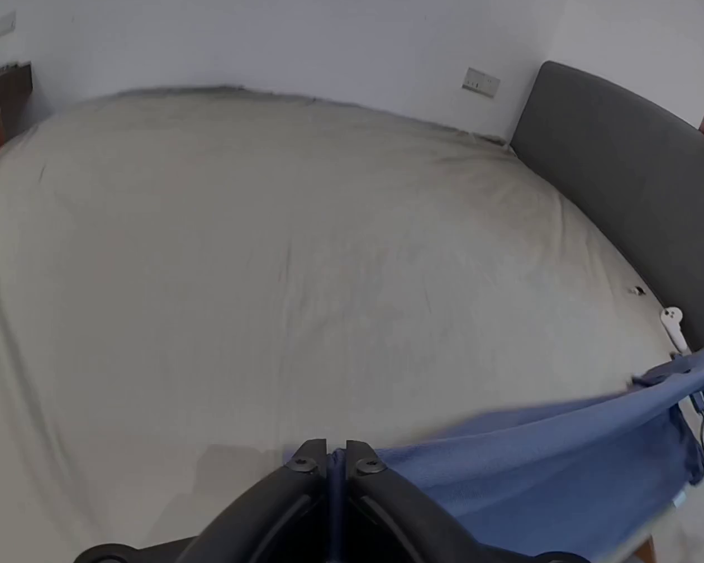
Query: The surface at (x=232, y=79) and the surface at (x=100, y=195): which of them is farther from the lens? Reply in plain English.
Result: The farther one is the surface at (x=232, y=79).
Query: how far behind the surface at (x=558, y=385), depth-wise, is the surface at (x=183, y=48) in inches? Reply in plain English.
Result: That's about 22 inches.
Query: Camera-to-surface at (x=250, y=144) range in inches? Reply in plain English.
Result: Looks like 26 inches.
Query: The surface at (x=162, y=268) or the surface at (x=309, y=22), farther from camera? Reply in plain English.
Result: The surface at (x=309, y=22) is further.
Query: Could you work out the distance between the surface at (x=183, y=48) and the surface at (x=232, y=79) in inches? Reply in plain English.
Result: They're about 10 inches apart.
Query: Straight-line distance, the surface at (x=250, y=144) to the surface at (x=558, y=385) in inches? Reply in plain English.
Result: I'd say 30 inches.
